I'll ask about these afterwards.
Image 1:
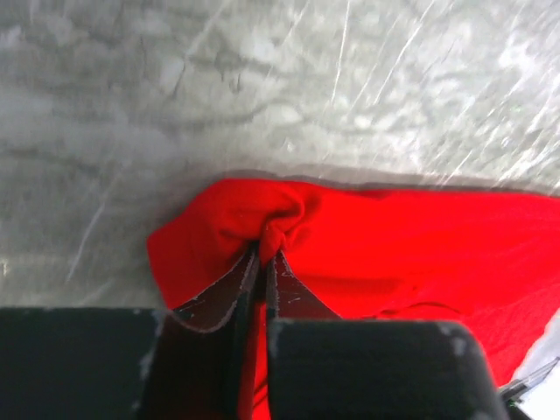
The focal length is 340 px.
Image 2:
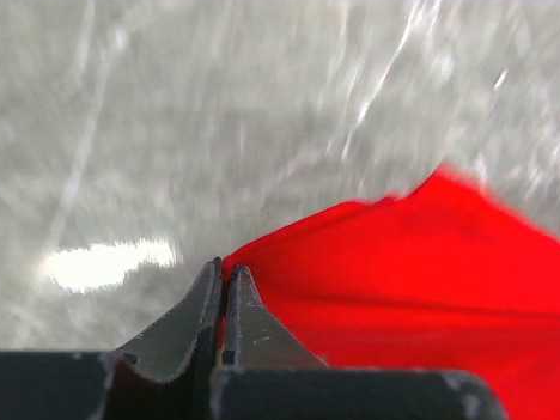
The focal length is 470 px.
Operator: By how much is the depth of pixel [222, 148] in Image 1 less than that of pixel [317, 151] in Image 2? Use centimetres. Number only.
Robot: 30.7
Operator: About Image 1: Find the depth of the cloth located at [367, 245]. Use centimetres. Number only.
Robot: 19.0
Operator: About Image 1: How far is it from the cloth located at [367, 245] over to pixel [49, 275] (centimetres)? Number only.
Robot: 14.7
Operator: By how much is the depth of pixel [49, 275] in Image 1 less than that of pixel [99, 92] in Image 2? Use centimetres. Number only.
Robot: 26.8
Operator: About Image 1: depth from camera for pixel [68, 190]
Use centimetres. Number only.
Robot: 10.2
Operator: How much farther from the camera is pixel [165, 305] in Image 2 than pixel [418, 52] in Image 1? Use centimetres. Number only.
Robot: 22.8
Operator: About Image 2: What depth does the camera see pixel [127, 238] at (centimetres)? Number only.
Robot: 37.0
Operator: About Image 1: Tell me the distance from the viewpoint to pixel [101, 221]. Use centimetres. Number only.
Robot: 11.2
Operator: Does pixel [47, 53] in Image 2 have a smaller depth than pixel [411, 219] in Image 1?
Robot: No
